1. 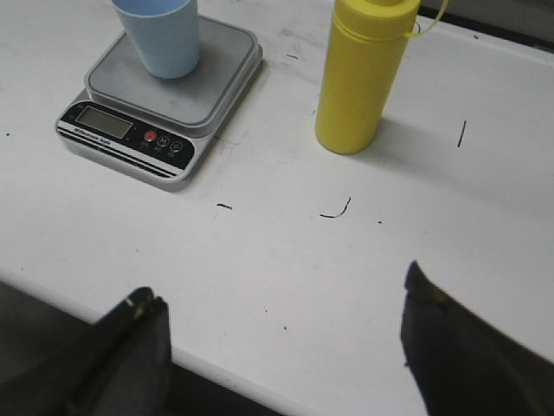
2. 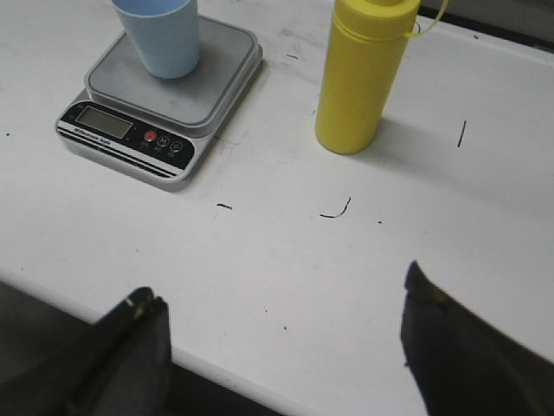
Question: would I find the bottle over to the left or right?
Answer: Right.

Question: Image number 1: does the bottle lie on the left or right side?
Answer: Right.

